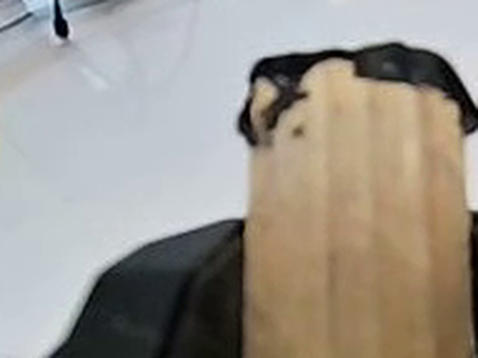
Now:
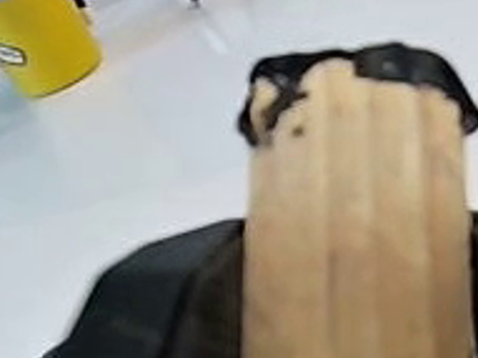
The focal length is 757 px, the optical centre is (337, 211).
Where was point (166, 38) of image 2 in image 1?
[38, 78]
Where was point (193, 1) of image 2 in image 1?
[63, 39]
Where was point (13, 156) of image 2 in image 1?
out of view
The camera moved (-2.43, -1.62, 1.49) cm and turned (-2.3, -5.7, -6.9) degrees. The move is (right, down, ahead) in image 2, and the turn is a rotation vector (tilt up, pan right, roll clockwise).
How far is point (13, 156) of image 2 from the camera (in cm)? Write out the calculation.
Same point in image 1: out of view, so can't triangulate
Depth ~ 50.9 cm
